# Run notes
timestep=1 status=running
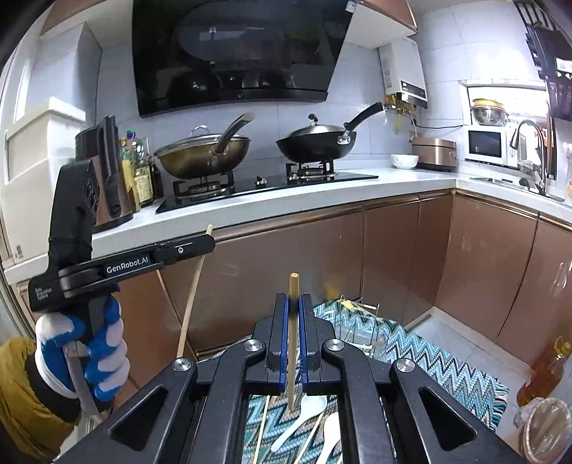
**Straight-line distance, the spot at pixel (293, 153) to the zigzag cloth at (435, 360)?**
About 79.6 cm apart.

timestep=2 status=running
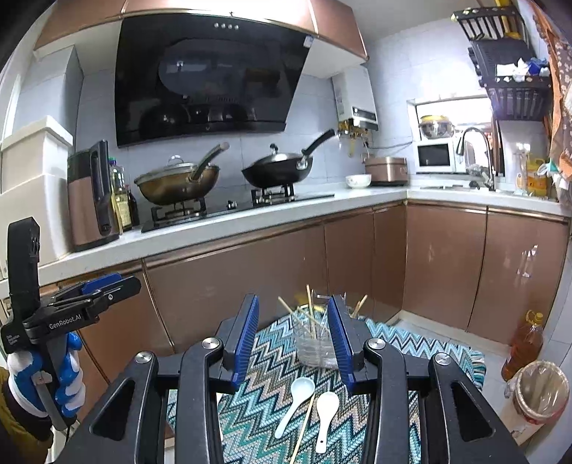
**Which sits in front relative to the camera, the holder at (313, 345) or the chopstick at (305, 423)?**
Should be the chopstick.

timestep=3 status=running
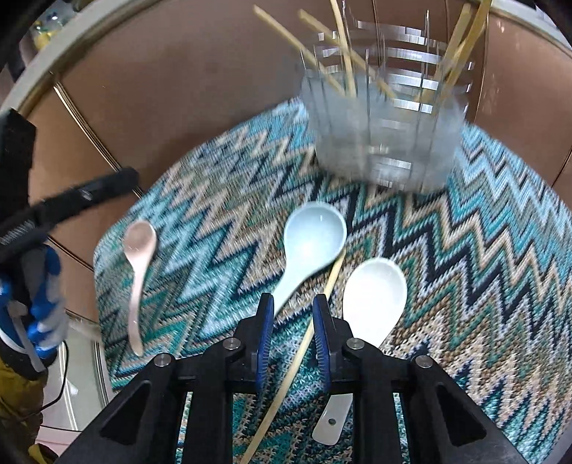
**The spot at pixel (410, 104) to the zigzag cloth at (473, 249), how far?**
They're about 13.0 cm apart.

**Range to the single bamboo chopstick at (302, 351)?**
The camera is 14.0 cm from the single bamboo chopstick at (302, 351).

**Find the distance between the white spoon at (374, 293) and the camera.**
14.2 cm or so.

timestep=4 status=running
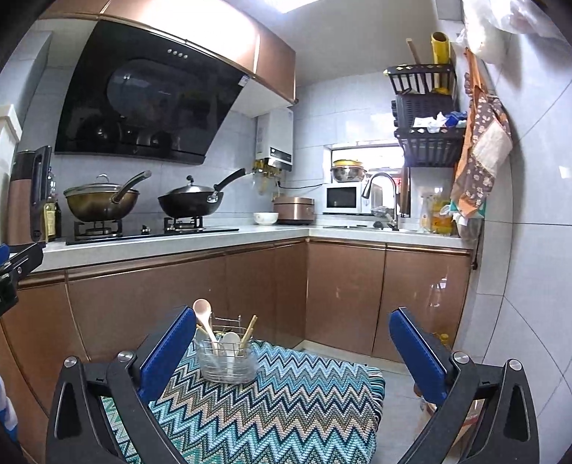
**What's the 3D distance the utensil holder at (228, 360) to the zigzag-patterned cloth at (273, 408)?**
Approximately 15.4 cm.

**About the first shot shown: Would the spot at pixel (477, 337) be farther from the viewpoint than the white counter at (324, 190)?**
Yep

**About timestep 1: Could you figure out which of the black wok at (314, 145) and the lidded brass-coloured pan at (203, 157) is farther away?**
I'd go with the black wok.

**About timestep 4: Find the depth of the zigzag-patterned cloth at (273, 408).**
38.6 cm, roughly.

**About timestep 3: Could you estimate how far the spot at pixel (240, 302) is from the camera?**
17.5 cm from the camera.

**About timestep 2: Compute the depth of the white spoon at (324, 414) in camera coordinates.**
Approximately 31.7 cm.

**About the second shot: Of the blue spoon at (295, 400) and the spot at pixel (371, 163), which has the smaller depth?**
The blue spoon at (295, 400), I think.

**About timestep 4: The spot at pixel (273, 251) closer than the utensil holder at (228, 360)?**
Nope

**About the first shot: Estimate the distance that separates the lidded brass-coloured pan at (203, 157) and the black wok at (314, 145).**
Around 37.4 cm.

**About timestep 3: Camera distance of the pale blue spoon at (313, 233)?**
I'd estimate 17.7 cm.

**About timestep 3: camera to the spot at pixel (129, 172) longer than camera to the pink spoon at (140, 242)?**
Nope

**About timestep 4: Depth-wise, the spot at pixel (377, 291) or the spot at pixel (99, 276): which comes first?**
That's the spot at pixel (99, 276).

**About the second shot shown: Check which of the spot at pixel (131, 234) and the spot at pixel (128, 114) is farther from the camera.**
The more distant is the spot at pixel (128, 114).

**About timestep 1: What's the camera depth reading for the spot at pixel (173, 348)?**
The spot at pixel (173, 348) sits about 51.8 cm away.

